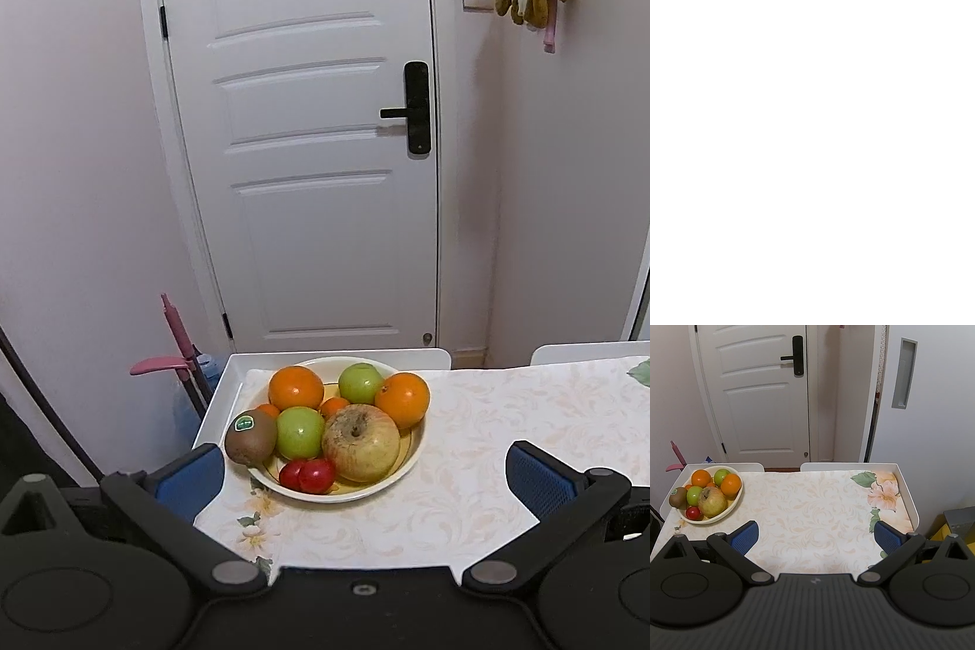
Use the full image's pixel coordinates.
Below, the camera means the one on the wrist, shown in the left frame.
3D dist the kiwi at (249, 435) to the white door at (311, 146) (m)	1.045
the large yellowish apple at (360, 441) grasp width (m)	0.071
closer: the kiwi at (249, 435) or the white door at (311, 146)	kiwi
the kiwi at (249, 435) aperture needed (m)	0.046
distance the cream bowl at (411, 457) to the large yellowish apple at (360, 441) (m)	0.054
